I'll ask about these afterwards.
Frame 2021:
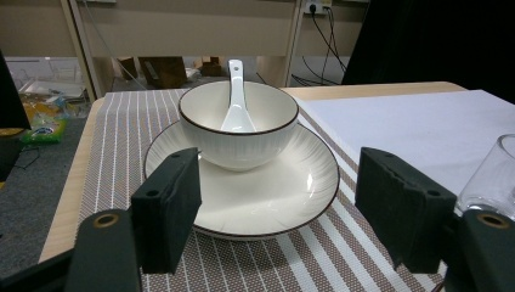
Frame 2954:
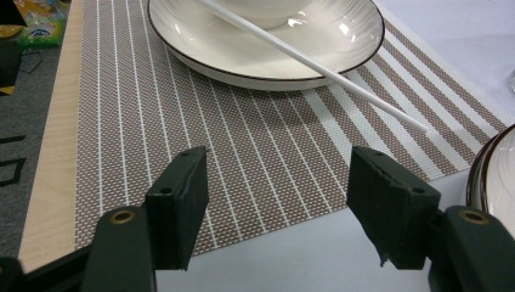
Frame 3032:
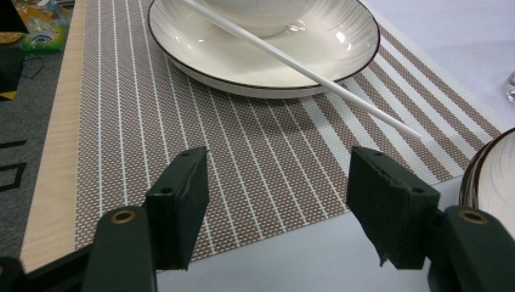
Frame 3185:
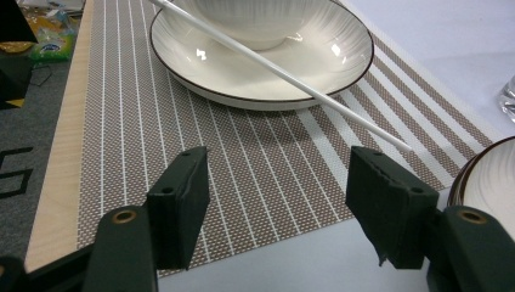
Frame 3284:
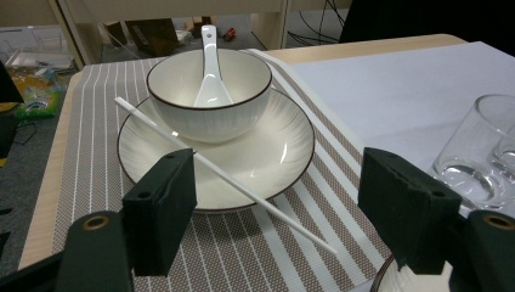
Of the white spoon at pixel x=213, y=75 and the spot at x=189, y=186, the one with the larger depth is the white spoon at pixel x=213, y=75.
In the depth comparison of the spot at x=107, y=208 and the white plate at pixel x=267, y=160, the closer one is the spot at x=107, y=208.
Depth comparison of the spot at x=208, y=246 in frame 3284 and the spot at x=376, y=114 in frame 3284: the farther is the spot at x=376, y=114 in frame 3284.
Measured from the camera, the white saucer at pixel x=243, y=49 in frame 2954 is 8 inches away.
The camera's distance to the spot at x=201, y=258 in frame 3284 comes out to 8 inches.
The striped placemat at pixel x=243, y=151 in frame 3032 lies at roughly 7 inches from the camera.
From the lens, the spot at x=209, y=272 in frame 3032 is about 5 inches away.
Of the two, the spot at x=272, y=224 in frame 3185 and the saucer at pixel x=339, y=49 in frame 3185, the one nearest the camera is the spot at x=272, y=224 in frame 3185.
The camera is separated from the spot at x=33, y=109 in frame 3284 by 50 inches.
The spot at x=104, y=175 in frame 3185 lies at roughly 6 inches from the camera.
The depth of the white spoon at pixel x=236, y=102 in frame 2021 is 11 inches.
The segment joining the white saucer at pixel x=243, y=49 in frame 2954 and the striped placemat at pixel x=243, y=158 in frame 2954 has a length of 4 inches.
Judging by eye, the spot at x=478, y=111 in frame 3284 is 8 inches from the camera.
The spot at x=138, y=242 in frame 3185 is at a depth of 2 inches.
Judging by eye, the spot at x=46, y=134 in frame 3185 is 38 inches from the camera.
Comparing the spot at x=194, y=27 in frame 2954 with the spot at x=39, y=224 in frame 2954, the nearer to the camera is the spot at x=39, y=224 in frame 2954.
